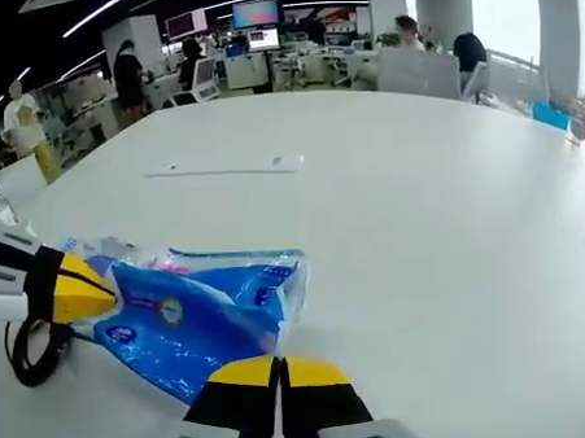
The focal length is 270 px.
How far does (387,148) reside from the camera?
0.45 m

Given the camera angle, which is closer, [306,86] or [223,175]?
[223,175]

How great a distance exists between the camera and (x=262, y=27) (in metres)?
2.71

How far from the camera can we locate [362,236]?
0.28m

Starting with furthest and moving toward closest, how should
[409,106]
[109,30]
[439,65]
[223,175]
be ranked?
[109,30], [439,65], [409,106], [223,175]

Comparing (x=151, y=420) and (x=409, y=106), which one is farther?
(x=409, y=106)

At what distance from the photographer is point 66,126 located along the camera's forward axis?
3.52 meters

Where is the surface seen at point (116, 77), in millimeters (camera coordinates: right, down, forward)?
(-2227, -1895, 2653)

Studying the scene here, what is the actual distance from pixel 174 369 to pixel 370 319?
15.0 centimetres

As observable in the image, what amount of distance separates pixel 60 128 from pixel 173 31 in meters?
2.83

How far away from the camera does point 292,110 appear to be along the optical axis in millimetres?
690

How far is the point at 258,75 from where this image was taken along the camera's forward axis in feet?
13.31

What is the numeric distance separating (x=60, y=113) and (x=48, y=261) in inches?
227.45

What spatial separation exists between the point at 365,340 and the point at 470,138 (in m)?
0.53

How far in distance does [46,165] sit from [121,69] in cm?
205.3

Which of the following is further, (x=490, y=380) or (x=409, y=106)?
(x=409, y=106)

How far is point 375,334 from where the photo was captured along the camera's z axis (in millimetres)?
191

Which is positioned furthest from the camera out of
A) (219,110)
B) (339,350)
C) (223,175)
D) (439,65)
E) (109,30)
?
(109,30)

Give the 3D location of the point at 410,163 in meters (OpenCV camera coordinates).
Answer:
(0.188, -0.089, 0.403)

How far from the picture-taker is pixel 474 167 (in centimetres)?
38.6

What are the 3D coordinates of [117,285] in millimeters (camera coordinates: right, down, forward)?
(-122, 45, 159)

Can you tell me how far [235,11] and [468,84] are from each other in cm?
263.5

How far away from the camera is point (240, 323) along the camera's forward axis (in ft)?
0.43
